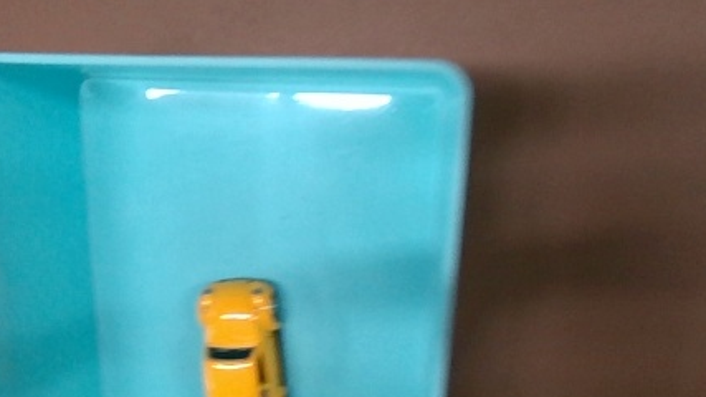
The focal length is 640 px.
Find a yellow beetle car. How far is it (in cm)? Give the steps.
Position in the image: (235, 308)
Endpoints: (204, 362), (279, 356)
Span in pixels = √((279 - 204)² + (362 - 356)²) = 75 px
Real span ≈ 4.6 cm
Depth = focal length · real span / span in pixels = 640 · 4.6 / 75 = 39.3 cm
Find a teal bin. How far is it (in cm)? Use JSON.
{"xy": [124, 181], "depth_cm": 40.3}
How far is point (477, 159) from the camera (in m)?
0.361
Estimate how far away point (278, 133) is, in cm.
37.7
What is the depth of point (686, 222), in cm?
35.0
